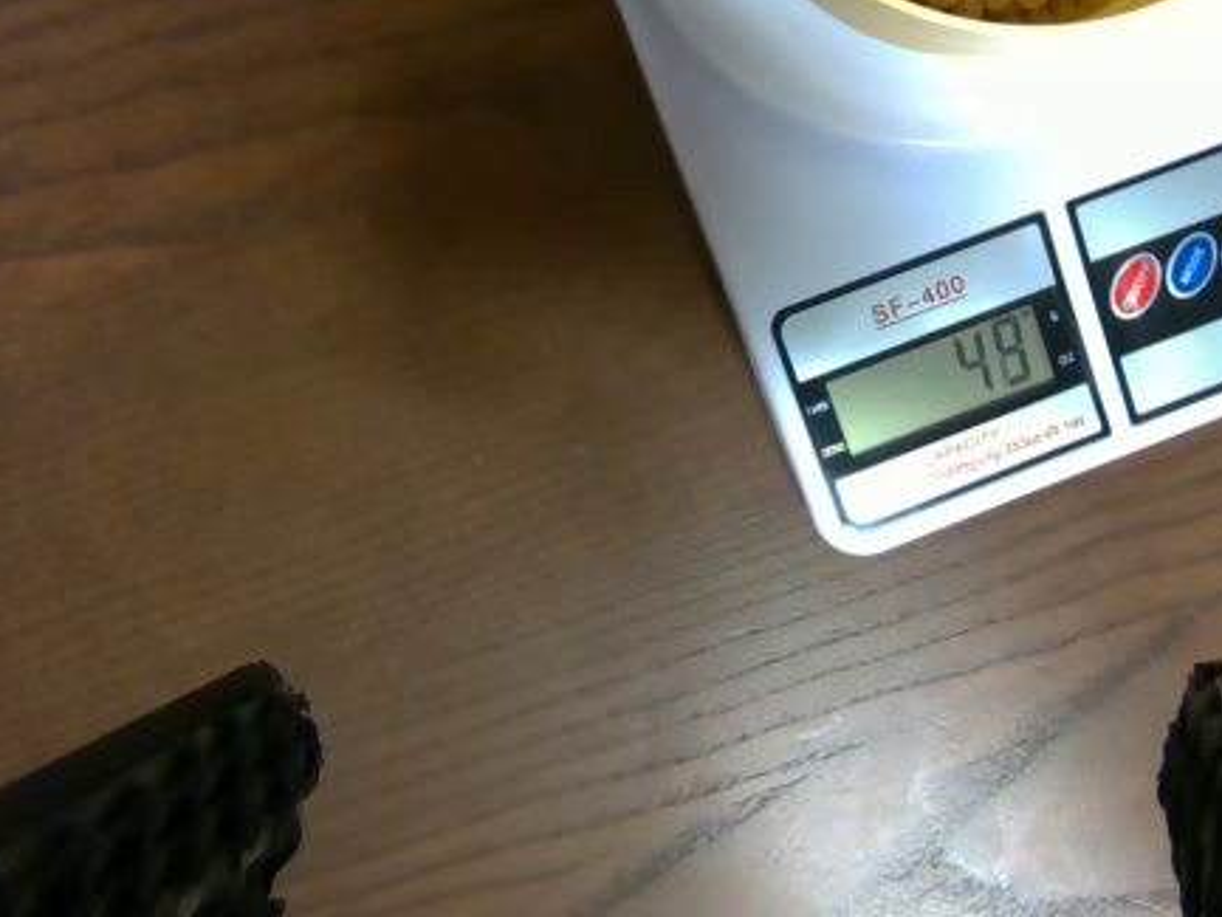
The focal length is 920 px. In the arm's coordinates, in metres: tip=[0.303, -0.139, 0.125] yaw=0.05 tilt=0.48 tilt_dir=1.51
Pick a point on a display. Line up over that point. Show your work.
Display: pixel (972, 368)
Spot straight below the gripper: (713, 556)
Offset right in the picture ≈ 0.058 m
Offset up in the picture ≈ 0.047 m
Picture right, in the arm's axes = (cos(yaw), sin(yaw)) = (cos(0.05), sin(0.05)) = (0.999, 0.050)
Picture up, in the arm's axes = (-sin(yaw), cos(yaw)) = (-0.050, 0.999)
Move = offset right × picture right + offset up × picture up = 0.058 × (0.999, 0.050) + 0.047 × (-0.050, 0.999) = (0.056, 0.050) m
Target = tip + move = (0.303, -0.139) + (0.056, 0.050) = (0.359, -0.089) m
Length of the move = √(0.056² + 0.050²) = 0.075 m
Already lined up (within 0.02 m)? 0.075 ≥ 0.02, so no
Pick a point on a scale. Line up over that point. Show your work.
Scale: pixel (1045, 241)
Spot straight below the gripper: (713, 556)
Offset right in the picture ≈ 0.074 m
Offset up in the picture ≈ 0.076 m
Picture right, in the arm's axes = (cos(yaw), sin(yaw)) = (cos(0.05), sin(0.05)) = (0.999, 0.050)
Picture up, in the arm's axes = (-sin(yaw), cos(yaw)) = (-0.050, 0.999)
Move = offset right × picture right + offset up × picture up = 0.074 × (0.999, 0.050) + 0.076 × (-0.050, 0.999) = (0.070, 0.080) m
Target = tip + move = (0.303, -0.139) + (0.070, 0.080) = (0.373, -0.059) m
Length of the move = √(0.070² + 0.080²) = 0.106 m
Already lined up (within 0.02 m)? 0.106 ≥ 0.02, so no
